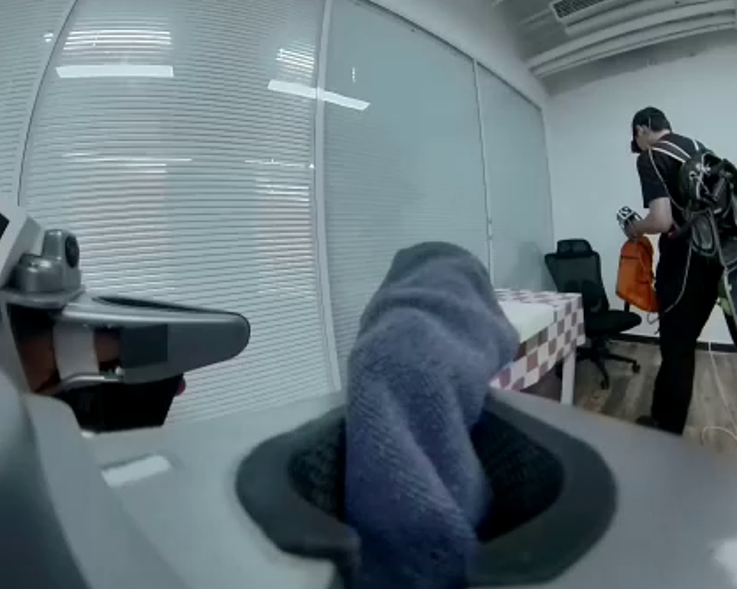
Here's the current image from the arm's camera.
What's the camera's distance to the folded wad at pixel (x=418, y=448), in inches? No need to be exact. approx. 3 inches
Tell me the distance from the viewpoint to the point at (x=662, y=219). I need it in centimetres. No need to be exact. approx. 59 centimetres
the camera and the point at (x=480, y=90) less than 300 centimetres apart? yes
